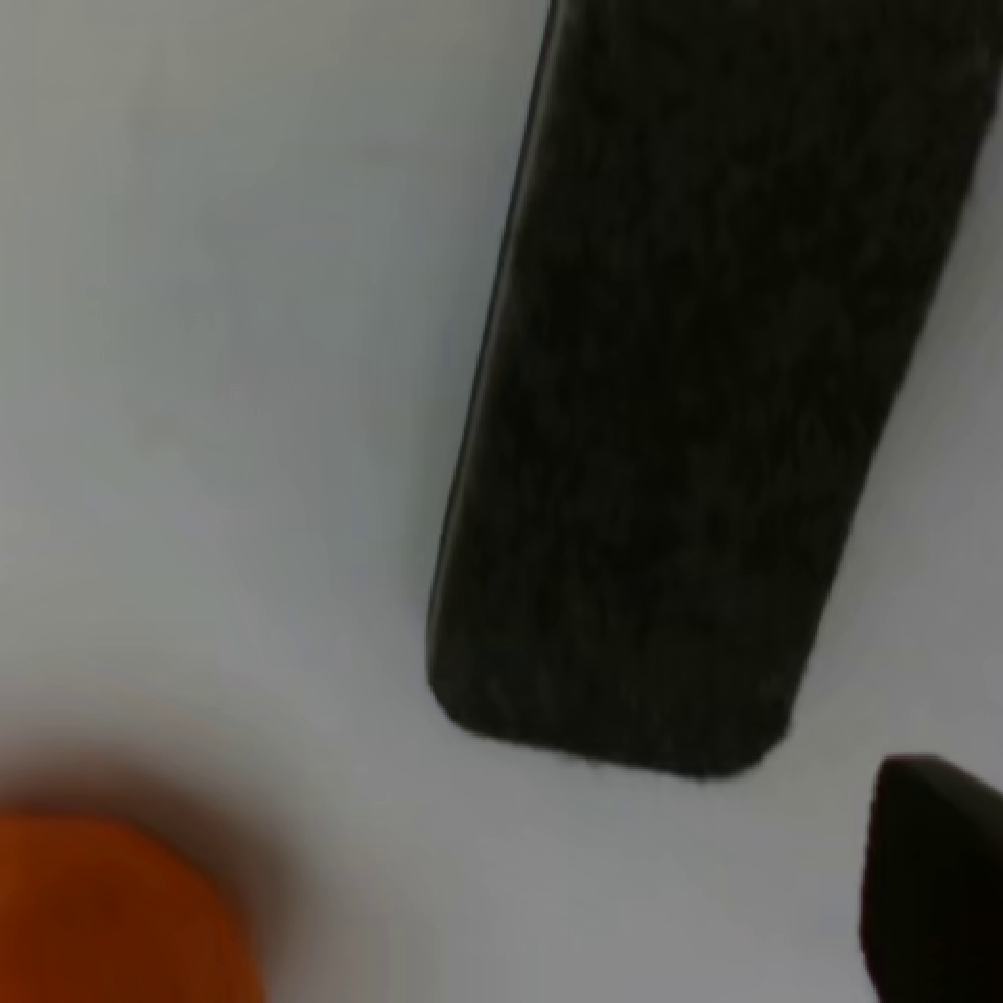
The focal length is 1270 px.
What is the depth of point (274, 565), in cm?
20.1
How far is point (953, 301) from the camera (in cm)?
18.4
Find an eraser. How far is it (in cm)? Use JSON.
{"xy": [709, 375], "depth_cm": 16.7}
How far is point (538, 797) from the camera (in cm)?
21.8
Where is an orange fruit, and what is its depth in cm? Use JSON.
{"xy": [70, 918], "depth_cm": 17.9}
